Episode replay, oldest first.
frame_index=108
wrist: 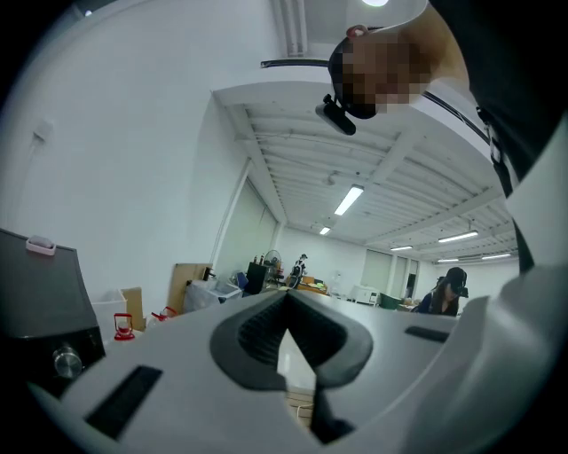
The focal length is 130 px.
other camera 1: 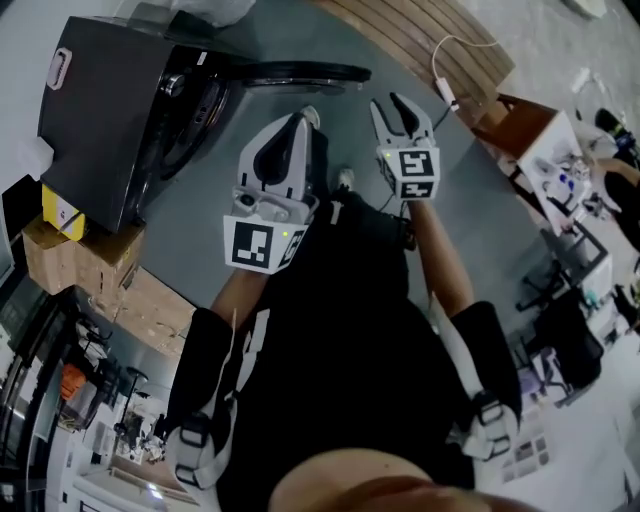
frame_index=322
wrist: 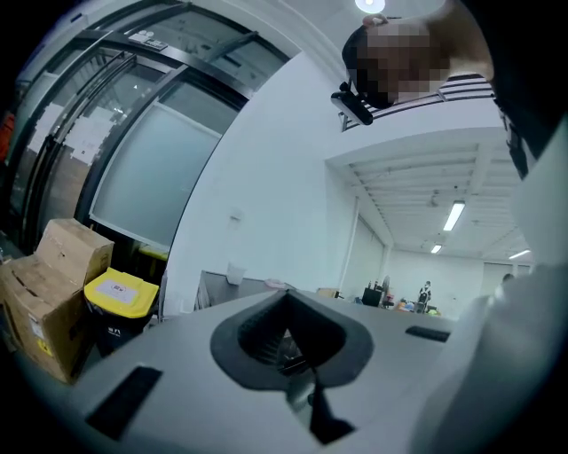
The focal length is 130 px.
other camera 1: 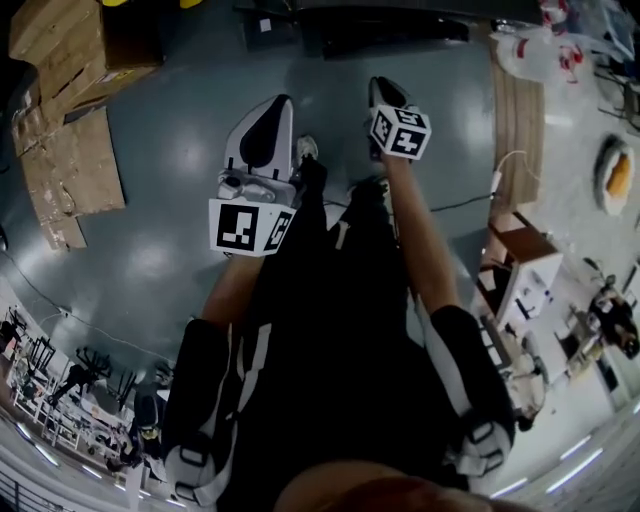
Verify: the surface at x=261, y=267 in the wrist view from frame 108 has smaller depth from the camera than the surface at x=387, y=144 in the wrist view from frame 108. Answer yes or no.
No

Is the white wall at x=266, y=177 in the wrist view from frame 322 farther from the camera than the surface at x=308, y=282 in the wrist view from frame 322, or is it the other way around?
The surface at x=308, y=282 in the wrist view from frame 322

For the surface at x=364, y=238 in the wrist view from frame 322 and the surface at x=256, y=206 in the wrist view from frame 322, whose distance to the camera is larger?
The surface at x=364, y=238 in the wrist view from frame 322

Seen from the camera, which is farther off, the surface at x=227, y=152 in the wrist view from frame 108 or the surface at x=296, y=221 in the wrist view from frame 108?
The surface at x=296, y=221 in the wrist view from frame 108

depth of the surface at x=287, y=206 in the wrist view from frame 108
4.13 meters

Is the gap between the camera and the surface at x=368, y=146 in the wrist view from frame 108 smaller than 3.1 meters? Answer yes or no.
Yes

